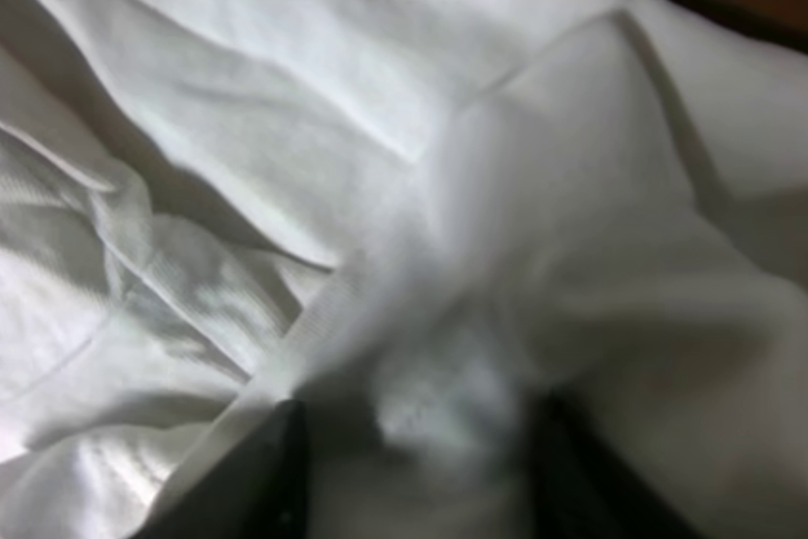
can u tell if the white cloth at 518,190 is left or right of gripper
right
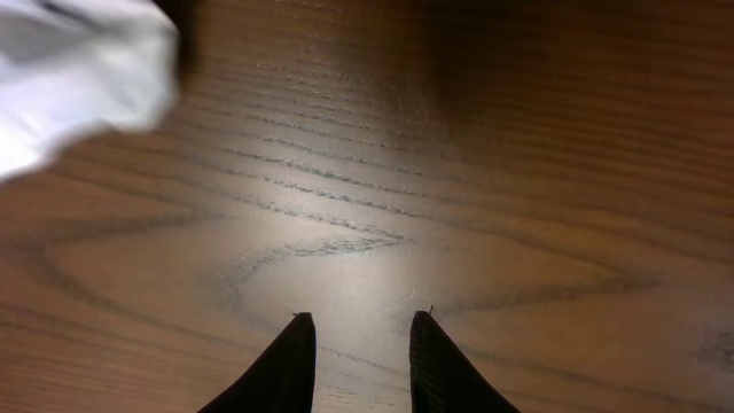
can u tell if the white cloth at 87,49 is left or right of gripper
left
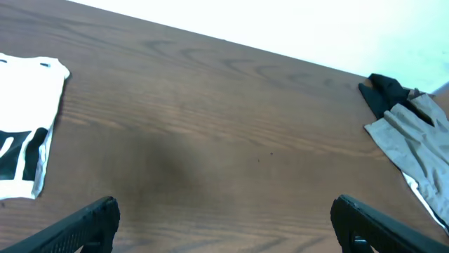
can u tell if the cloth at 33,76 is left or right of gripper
left
